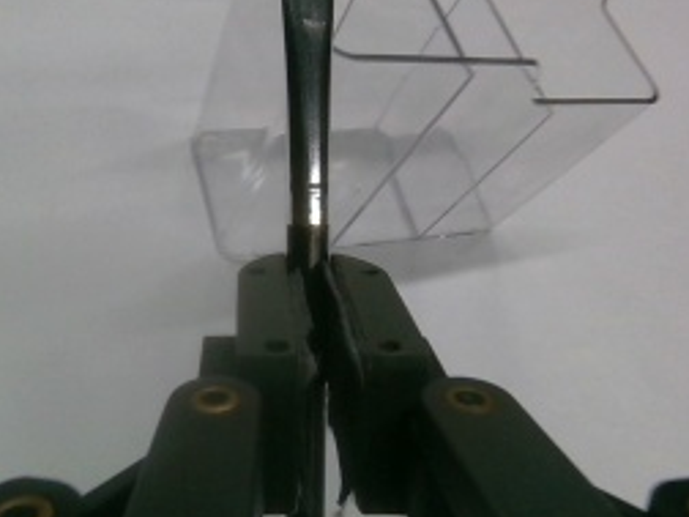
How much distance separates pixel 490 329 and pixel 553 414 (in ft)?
0.127

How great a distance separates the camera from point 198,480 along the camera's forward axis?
57mm

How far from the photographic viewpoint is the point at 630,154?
0.338 m

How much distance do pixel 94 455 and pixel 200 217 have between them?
0.092m

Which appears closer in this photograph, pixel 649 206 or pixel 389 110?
pixel 389 110

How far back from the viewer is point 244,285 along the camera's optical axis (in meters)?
0.094

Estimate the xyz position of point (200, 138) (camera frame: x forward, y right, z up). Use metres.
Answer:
(0.217, -0.054, 0.045)

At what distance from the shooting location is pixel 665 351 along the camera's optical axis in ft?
0.916

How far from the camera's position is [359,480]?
8.1 cm

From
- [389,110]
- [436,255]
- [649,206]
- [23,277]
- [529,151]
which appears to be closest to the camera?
[389,110]

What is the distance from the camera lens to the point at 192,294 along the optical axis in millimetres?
200

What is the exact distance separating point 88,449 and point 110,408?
0.014 m

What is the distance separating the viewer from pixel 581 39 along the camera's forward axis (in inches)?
8.70

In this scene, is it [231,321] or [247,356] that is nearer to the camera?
[247,356]

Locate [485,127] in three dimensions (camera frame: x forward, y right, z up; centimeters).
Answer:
(18.0, 4.0, 3.8)

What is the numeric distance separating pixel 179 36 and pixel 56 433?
17.3cm

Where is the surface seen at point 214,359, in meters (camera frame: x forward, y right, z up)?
(0.083, -0.019, -0.014)

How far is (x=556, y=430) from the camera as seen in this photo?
236 mm

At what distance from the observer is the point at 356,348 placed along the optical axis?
81 mm

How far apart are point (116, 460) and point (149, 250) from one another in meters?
0.072

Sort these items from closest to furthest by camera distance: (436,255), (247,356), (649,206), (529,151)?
(247,356)
(529,151)
(436,255)
(649,206)

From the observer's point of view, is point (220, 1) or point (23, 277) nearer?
point (23, 277)

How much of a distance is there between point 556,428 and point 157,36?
0.739ft
